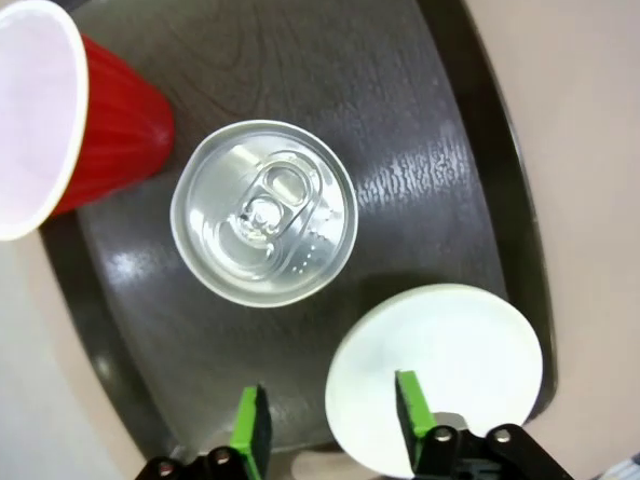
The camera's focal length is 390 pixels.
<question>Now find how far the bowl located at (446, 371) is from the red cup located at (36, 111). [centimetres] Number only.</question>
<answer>24.9</answer>
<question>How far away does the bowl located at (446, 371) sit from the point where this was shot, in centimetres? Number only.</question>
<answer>18.3</answer>
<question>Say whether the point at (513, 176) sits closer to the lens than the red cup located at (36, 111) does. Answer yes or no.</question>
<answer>no</answer>
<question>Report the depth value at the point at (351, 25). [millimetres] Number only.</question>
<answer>194</answer>
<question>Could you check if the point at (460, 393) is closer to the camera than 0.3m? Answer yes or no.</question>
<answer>yes</answer>
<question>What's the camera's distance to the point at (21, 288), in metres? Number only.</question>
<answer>0.241</answer>
